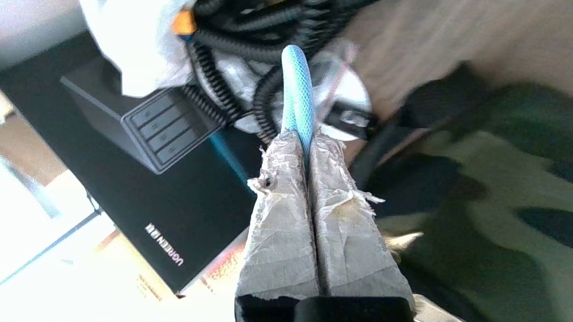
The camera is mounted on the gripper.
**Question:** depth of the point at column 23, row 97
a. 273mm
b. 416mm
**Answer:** b. 416mm

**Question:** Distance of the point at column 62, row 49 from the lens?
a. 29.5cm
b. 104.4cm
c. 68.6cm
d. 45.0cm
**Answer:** d. 45.0cm

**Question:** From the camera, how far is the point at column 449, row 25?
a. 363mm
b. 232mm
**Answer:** b. 232mm

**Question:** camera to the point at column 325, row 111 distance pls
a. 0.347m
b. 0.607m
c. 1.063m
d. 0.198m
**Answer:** a. 0.347m

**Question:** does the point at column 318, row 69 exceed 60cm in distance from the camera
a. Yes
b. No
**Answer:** b. No

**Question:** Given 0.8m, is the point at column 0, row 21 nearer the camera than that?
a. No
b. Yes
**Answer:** b. Yes

